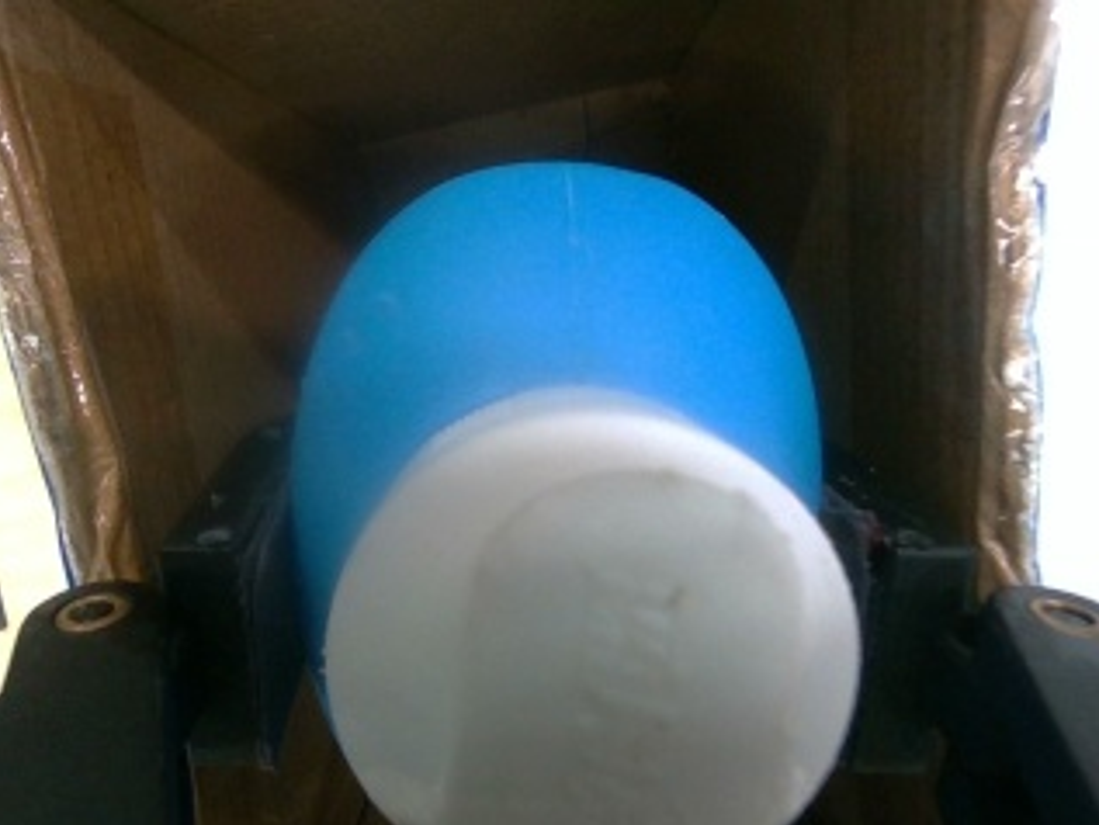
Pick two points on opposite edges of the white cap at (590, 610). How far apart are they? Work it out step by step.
Physical span ≈ 4.1 cm
Edge pixels: (334, 610), (851, 610)
Span in the image = 851 - 334 = 517 px
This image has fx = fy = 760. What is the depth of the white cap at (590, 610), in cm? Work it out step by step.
Depth = focal length * physical span / span in the image = 760 * 4.1 / 517 = 6.0 cm
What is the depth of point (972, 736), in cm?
6.8
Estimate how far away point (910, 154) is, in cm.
6.8
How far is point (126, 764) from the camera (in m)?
0.06
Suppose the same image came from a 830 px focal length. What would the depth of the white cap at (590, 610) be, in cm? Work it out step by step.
Depth = focal length * physical span / span in the image = 830 * 4.1 / 517 = 6.6 cm
